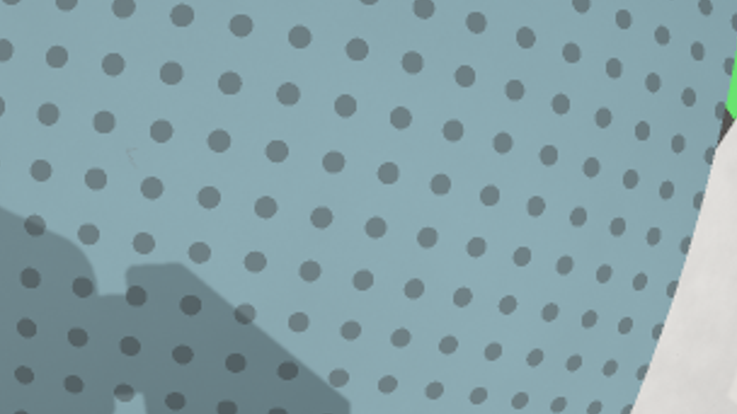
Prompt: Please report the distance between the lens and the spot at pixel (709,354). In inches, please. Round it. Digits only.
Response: 47

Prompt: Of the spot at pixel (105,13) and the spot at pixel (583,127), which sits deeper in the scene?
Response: spot at pixel (583,127)

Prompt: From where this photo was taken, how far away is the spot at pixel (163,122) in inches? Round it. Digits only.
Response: 5

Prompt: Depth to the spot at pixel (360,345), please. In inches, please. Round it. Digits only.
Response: 5

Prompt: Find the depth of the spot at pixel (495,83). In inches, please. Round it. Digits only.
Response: 5

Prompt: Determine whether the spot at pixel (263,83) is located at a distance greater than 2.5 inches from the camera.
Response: Yes

